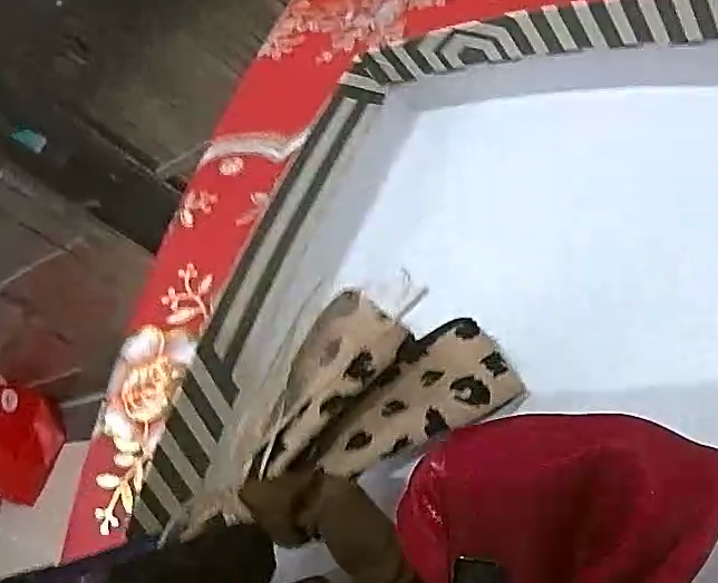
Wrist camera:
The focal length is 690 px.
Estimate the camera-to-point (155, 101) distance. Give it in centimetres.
96.3 centimeters.
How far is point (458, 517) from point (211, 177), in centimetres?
26.5 centimeters.
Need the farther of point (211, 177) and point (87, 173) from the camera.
Point (87, 173).
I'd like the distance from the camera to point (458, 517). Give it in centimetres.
11.5 centimeters.
